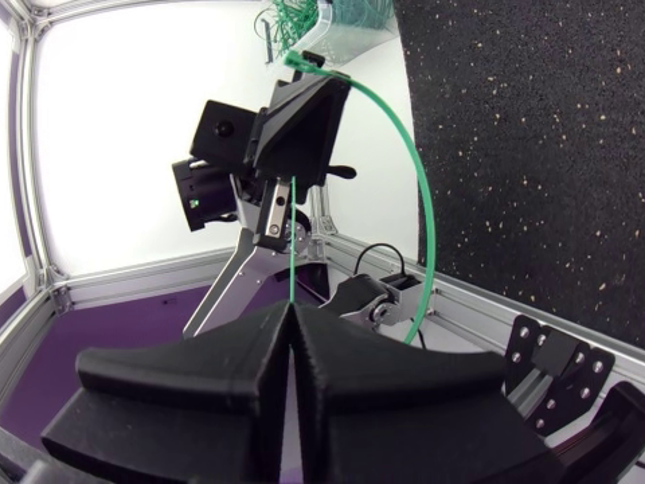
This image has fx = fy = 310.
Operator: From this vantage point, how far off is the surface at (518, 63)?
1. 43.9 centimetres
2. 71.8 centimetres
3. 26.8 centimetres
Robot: 3
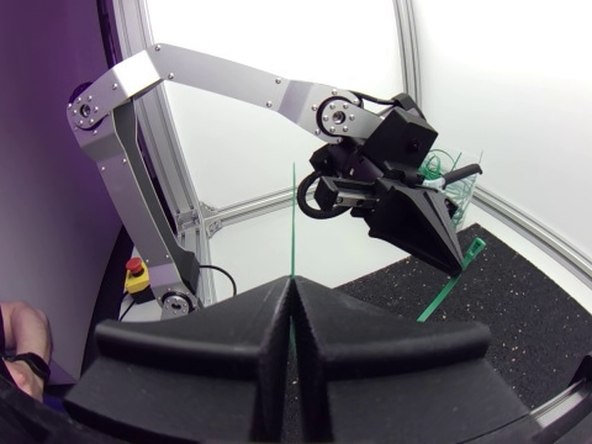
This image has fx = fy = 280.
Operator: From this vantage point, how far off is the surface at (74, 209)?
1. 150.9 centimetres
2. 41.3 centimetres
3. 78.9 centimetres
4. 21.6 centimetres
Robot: 1
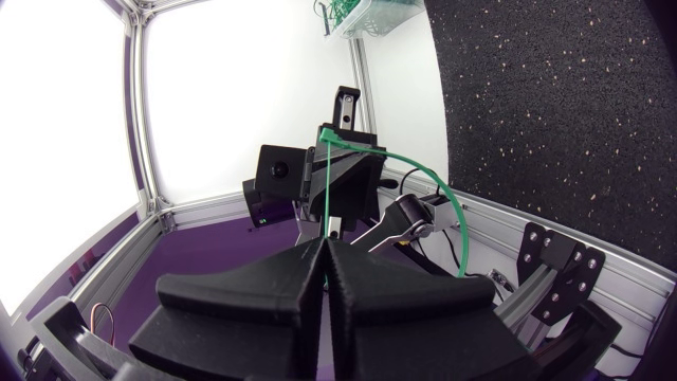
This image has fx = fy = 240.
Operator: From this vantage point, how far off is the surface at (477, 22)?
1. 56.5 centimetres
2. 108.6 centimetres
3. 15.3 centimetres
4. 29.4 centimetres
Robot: 4
